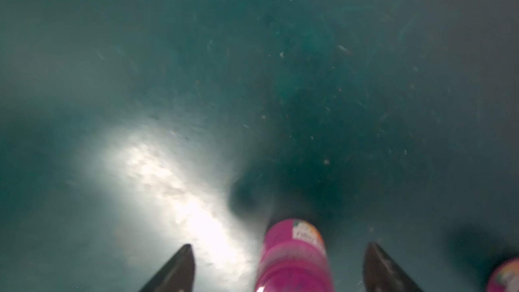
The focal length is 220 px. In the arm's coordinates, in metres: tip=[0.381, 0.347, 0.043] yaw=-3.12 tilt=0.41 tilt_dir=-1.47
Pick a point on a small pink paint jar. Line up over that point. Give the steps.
Small pink paint jar: at (294, 279)
Going straight down, the gripper lands at: (276, 257)
Gap right in the picture ~ 0.007 m
Gap up in the picture ~ 0.000 m
Picture right, in the arm's axes = (cos(yaw), sin(yaw)) = (cos(-3.12), sin(-3.12)) = (-1.000, -0.022)
Picture up, in the arm's axes = (-sin(yaw), cos(yaw)) = (0.022, -1.000)
Move = gap right * picture right + gap up * picture up = 0.007 * (-1.000, -0.022) + 0.000 * (0.022, -1.000) = (-0.007, 0.000) m
Target = tip + move = (0.381, 0.347) + (-0.007, 0.000) = (0.374, 0.347) m
Length of the move = sqrt((-0.007)**2 + 0.000**2) = 0.007 m
Lined up already (within 0.02 m)? 0.007 < 0.02, so yes
